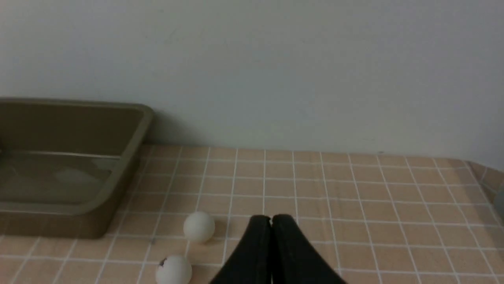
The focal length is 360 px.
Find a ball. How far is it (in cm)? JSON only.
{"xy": [200, 223], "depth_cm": 44.5}
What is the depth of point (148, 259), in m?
0.444
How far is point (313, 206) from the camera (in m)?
0.524
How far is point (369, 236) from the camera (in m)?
0.485
